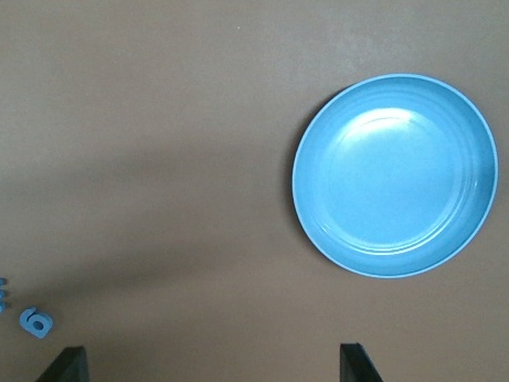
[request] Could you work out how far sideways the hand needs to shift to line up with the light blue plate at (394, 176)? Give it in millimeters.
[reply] right: 165
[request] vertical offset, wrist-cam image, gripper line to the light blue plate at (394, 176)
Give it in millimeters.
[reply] up: 48
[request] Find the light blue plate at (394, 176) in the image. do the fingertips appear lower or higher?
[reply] lower
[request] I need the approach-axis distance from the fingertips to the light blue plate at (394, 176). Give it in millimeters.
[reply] 269
